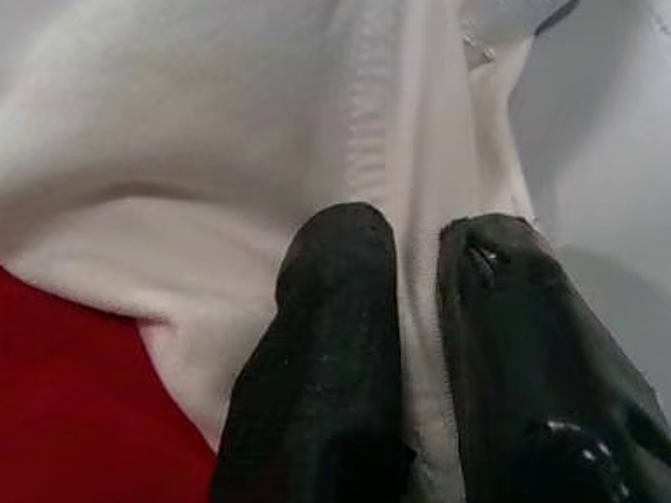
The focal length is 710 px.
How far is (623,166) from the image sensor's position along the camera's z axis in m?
0.111

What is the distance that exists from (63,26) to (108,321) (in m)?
0.042

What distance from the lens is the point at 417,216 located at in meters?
0.109

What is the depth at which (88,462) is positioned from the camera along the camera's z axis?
9.8cm

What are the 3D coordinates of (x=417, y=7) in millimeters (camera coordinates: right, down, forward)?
(12, -37, 104)

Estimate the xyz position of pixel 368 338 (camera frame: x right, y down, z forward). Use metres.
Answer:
(0.003, 0.008, 0.070)

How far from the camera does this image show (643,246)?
110mm

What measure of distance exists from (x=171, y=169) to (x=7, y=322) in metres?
0.031

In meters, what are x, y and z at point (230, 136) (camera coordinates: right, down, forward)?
(-0.013, -0.015, 0.091)

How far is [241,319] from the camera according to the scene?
107mm

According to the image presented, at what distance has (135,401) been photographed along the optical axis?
101mm

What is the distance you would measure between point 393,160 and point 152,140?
35mm

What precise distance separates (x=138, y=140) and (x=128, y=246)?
0.059 ft

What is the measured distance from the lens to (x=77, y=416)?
9.8cm

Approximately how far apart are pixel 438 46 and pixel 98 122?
51 millimetres

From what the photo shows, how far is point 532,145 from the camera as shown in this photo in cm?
11.4

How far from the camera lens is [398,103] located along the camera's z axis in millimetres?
104
